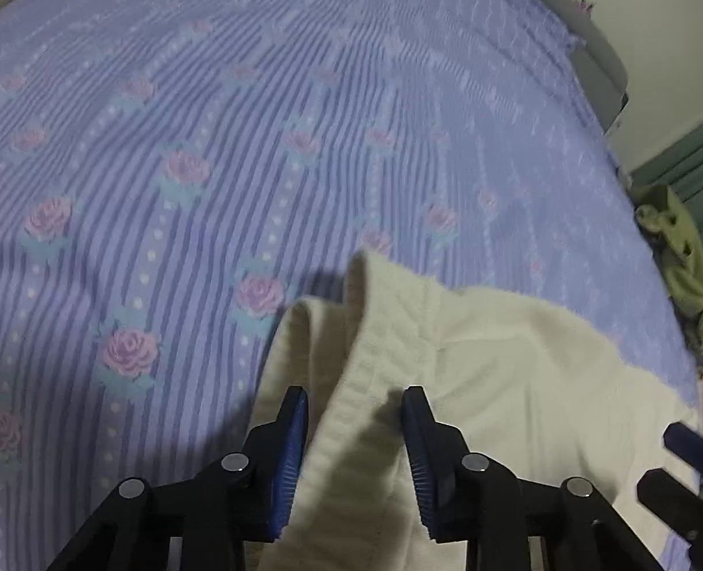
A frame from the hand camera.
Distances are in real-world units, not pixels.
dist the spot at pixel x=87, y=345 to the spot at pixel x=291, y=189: 4.5 in
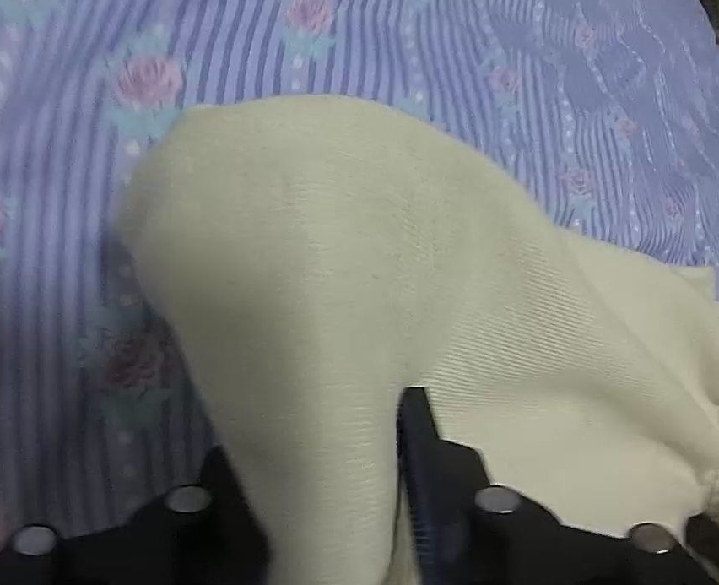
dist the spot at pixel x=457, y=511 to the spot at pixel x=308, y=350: 1.5 in
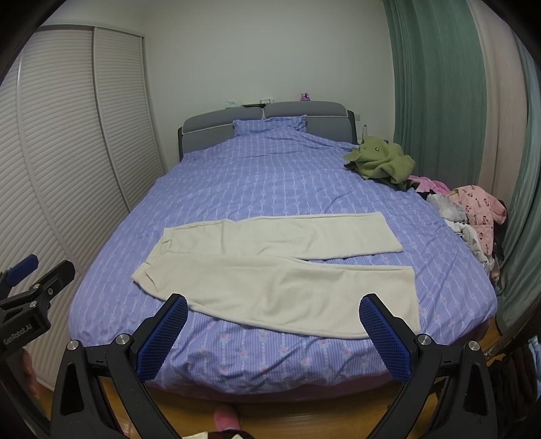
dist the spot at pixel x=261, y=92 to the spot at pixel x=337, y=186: 64.6 in
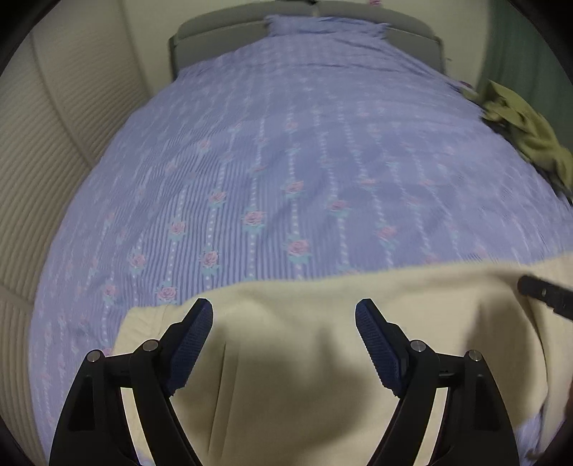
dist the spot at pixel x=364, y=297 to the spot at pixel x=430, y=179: 8.8 in
